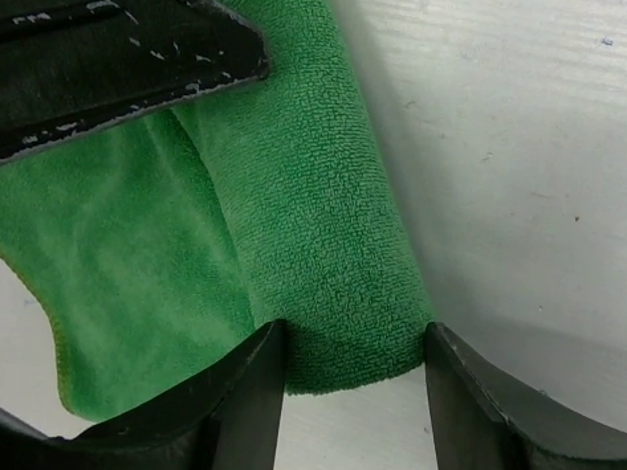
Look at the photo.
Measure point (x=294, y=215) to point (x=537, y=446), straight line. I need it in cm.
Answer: 10 cm
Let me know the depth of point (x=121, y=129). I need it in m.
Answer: 0.20 m
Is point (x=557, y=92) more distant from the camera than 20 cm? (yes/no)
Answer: no
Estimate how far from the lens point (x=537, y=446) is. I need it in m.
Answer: 0.06 m
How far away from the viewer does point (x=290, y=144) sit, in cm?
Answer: 15 cm
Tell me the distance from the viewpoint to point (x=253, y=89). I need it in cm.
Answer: 15 cm
